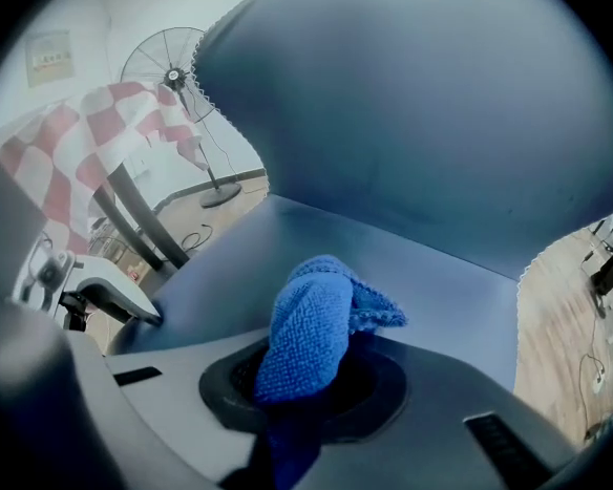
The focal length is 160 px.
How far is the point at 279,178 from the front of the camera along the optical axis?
0.739 feet

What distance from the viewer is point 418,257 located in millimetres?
150

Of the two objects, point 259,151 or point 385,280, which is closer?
point 385,280

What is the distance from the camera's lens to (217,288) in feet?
0.524

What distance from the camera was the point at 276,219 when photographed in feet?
0.720

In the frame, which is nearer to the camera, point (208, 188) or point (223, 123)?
point (223, 123)

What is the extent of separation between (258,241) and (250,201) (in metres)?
1.143

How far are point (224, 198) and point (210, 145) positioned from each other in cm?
62.3

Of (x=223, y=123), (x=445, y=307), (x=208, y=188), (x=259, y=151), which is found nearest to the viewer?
(x=445, y=307)

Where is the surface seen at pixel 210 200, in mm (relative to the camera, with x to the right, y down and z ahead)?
(-861, -397, 1264)

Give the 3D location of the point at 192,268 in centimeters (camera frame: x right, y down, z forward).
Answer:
(-15.0, 3.0, 18.1)

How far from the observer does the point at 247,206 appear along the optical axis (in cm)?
117.6

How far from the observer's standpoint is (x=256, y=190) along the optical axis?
4.438ft

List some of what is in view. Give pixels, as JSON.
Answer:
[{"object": "backrest", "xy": [421, 112]}]

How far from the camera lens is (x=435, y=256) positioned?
0.481ft

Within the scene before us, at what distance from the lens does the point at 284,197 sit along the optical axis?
250 mm

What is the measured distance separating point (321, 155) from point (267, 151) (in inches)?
3.35

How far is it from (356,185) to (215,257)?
0.193 meters
